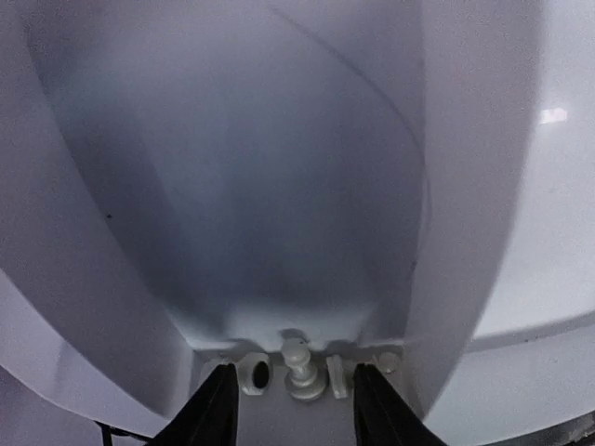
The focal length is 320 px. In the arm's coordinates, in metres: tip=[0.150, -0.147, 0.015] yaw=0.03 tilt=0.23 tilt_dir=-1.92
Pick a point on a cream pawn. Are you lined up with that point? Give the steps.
Cream pawn: at (303, 369)
Spot straight below the gripper: (297, 367)
Gap right in the image ≈ 0.002 m
Gap up in the image ≈ -0.001 m
Image right, in the arm's axes = (cos(yaw), sin(yaw)) = (cos(0.03), sin(0.03)) = (1.000, 0.030)
Image up, in the arm's axes = (-sin(yaw), cos(yaw)) = (-0.030, 1.000)
Move = gap right × image right + gap up × image up = 0.002 × (1.000, 0.030) + (-0.001) × (-0.030, 1.000) = (0.002, -0.001) m
Goal = tip + move = (0.150, -0.147) + (0.002, -0.001) = (0.152, -0.148) m
Length of the move = √(0.002² + (-0.001)²) = 0.002 m
Lined up (within 0.02 m)? 0.002 < 0.02, so yes
